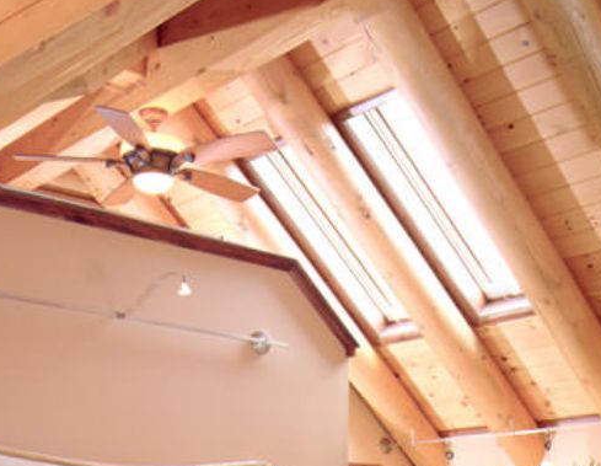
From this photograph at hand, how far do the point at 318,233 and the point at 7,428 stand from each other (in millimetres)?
3095

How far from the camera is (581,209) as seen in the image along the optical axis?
594 centimetres

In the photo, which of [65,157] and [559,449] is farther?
[559,449]

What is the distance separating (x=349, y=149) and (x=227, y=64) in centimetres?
135

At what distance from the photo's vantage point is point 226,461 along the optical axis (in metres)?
5.35

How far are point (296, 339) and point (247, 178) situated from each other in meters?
1.77

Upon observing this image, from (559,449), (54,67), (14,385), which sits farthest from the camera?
(559,449)

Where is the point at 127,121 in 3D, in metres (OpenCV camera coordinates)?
(-0.64, -0.41, 4.74)

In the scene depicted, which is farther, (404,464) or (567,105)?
(404,464)

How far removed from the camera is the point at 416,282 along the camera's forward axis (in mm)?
6870

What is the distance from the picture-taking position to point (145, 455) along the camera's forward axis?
16.7 feet

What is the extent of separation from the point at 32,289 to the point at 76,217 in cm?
37

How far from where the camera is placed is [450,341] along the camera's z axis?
6985 millimetres

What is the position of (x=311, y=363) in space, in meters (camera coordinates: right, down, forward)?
(0.05, 0.60, 5.77)

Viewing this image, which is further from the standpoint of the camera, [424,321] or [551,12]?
[424,321]

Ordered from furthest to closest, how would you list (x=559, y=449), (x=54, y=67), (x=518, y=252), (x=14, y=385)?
(x=559, y=449) → (x=518, y=252) → (x=14, y=385) → (x=54, y=67)

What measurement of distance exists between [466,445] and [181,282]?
3.14 metres

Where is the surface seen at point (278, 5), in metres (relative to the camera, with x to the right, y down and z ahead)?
(-0.08, -0.83, 4.71)

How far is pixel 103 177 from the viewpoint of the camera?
7.55 metres

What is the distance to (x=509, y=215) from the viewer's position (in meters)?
5.95

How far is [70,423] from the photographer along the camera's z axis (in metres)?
4.86

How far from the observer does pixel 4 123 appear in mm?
2062

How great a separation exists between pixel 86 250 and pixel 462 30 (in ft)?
6.17
